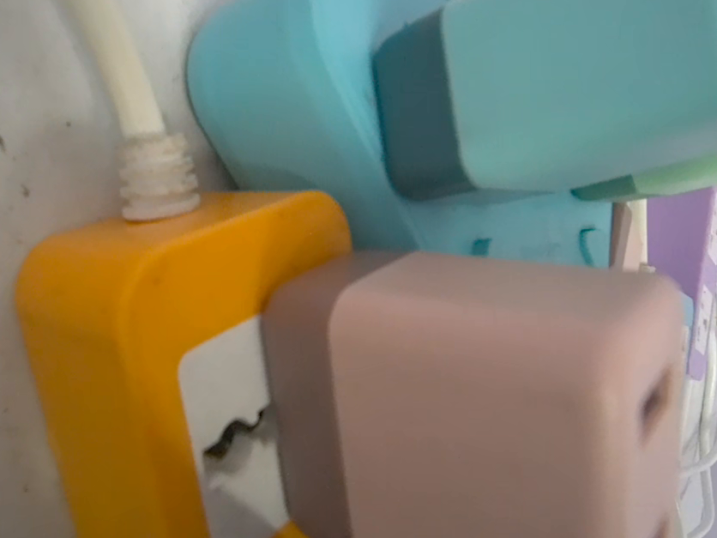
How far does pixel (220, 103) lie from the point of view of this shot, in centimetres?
10.7
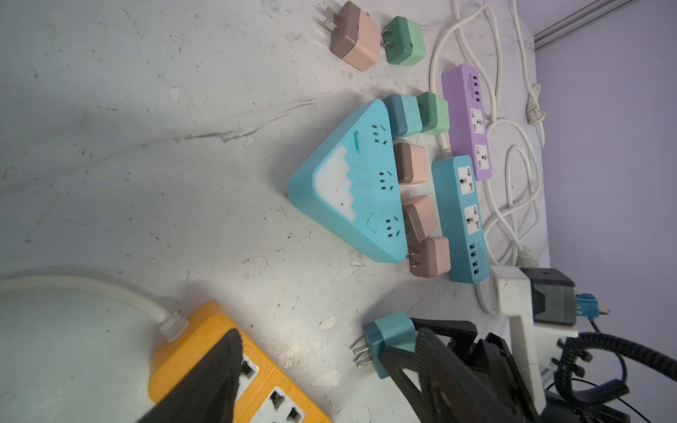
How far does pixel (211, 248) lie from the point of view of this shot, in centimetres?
17.1
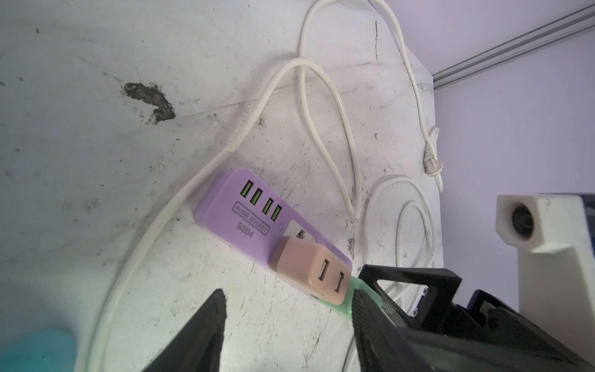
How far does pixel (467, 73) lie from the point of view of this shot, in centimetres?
53.7
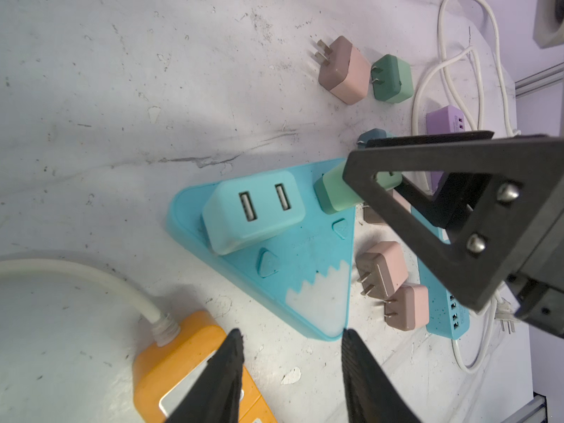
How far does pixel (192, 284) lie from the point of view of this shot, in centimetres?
16.5
